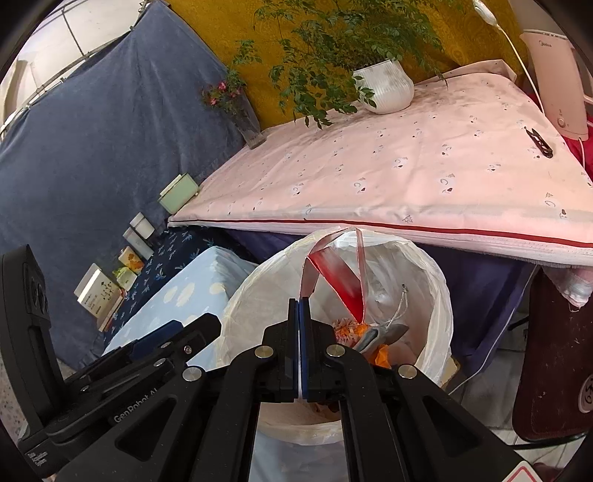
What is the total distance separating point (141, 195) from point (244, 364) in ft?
3.898

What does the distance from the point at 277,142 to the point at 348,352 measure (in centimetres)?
82.1

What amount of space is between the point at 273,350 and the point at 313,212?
24.2 cm

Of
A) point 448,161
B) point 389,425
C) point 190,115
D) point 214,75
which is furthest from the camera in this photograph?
point 190,115

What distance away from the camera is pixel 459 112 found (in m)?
0.288

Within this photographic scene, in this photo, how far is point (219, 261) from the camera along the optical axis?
454 mm

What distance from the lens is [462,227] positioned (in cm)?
16.8

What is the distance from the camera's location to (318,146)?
1.652ft

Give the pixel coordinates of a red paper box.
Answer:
(338, 278)

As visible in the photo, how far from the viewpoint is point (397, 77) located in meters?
0.389

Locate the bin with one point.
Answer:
(426, 266)

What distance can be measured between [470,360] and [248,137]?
1.301 meters

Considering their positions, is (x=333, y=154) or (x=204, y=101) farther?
(x=204, y=101)

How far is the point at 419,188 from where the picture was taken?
0.737 ft

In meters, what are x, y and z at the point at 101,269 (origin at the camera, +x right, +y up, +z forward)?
(-0.982, -0.101, 0.832)

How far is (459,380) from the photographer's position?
52.0 cm

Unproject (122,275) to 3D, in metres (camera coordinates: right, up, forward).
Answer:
(-0.820, -0.121, 0.841)

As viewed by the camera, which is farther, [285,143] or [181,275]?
[285,143]

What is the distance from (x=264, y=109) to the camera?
40.62 inches
